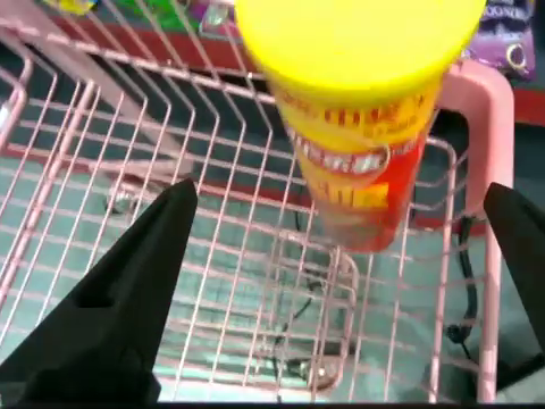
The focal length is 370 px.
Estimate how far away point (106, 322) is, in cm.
7.7
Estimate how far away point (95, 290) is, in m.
0.085
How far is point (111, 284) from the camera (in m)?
0.088
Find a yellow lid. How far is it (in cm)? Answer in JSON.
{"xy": [352, 51], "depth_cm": 9.8}
